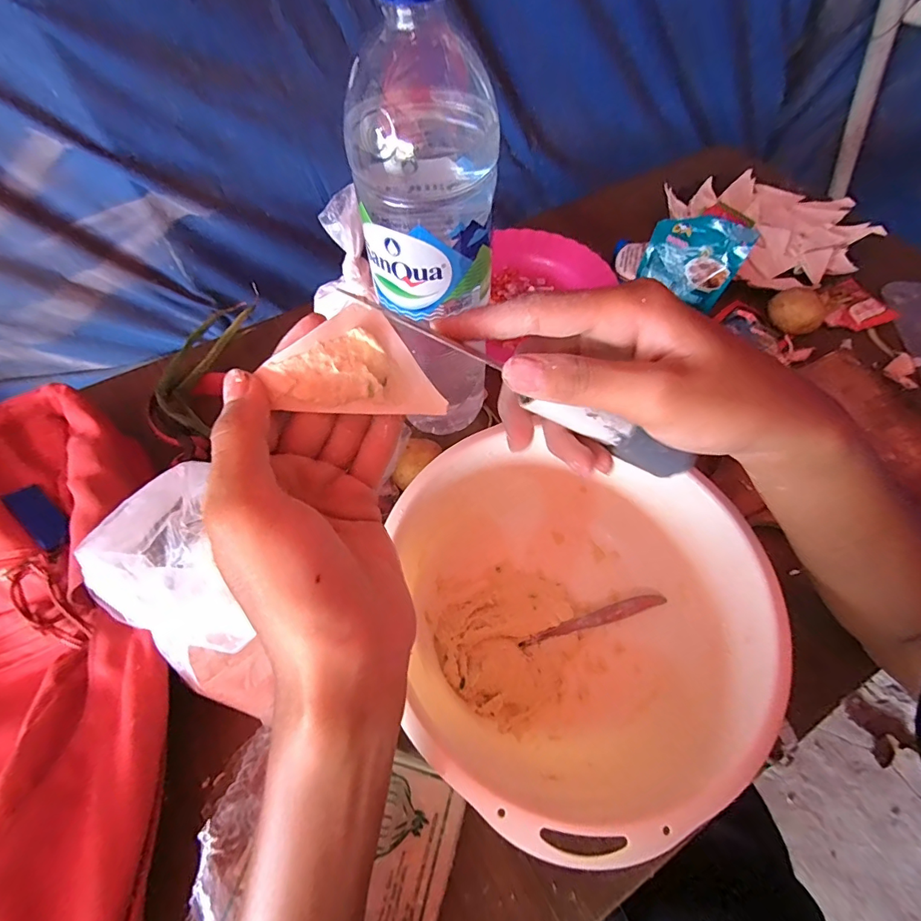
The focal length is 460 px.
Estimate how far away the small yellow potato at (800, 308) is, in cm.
49.8
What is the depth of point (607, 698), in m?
0.268
